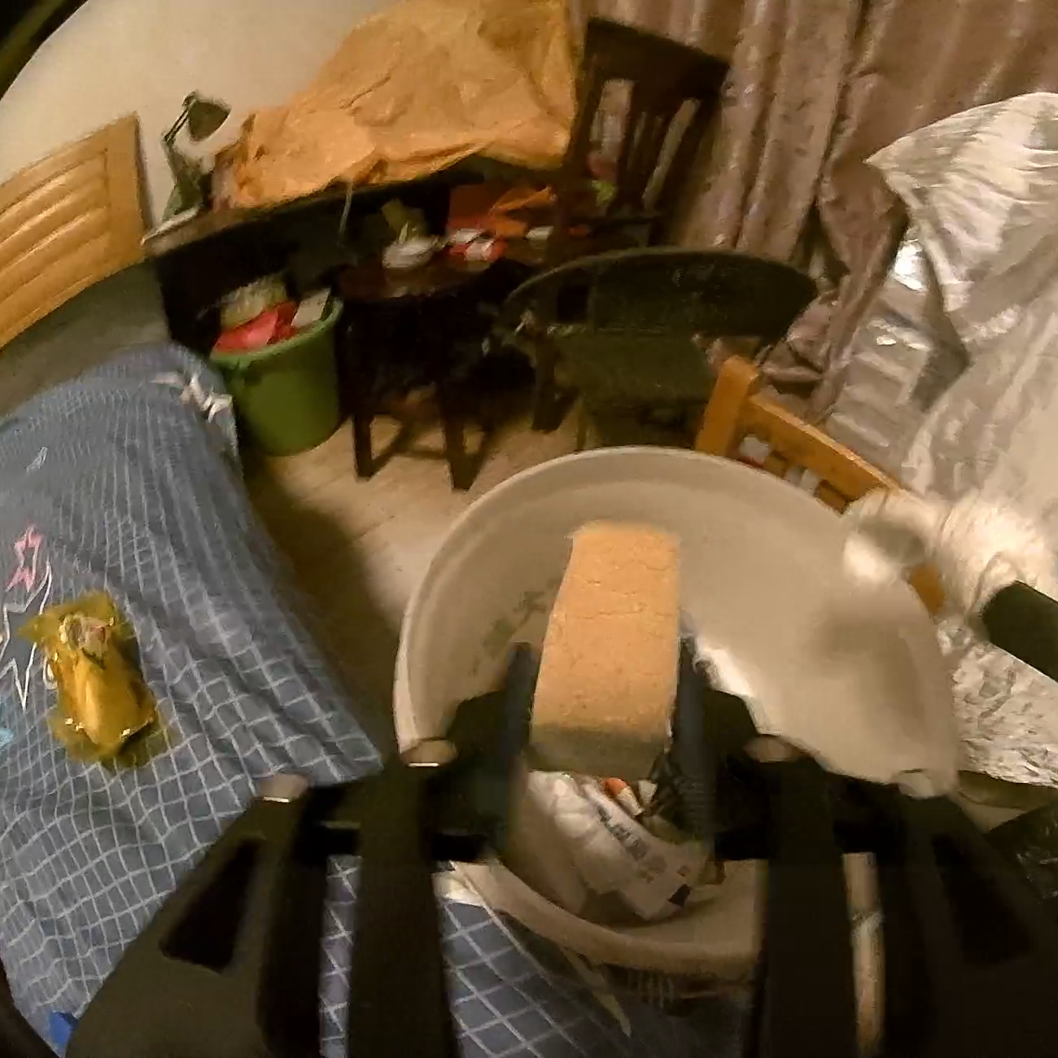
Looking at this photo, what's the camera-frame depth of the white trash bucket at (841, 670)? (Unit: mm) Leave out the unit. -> 260
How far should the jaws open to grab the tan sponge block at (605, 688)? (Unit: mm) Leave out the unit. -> 25
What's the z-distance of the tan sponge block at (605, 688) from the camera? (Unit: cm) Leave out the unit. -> 8.7
